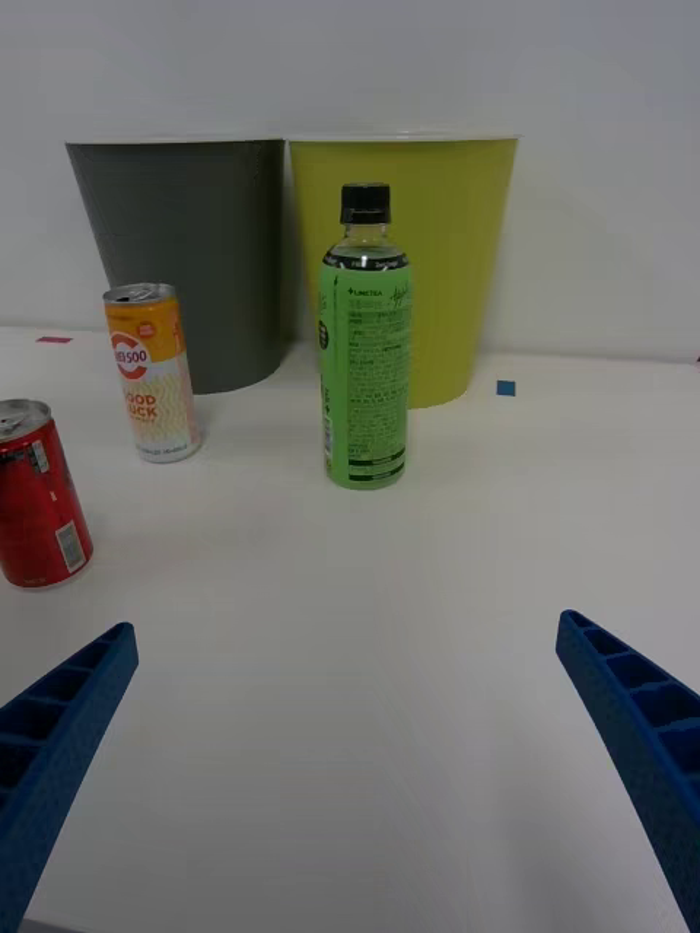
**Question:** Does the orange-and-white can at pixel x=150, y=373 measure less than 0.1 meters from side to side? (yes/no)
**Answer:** yes

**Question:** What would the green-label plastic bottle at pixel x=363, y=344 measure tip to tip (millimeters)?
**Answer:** Approximately 204 millimeters.

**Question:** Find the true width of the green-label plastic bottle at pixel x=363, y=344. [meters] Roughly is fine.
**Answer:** It measures about 0.06 meters.

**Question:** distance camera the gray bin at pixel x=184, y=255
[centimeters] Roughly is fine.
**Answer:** I'd say 50 centimeters.

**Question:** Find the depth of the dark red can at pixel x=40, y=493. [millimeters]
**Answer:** The camera is 315 millimeters from the dark red can at pixel x=40, y=493.

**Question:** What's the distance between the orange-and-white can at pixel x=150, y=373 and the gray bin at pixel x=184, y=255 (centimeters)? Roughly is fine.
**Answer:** Best guess: 14 centimeters.

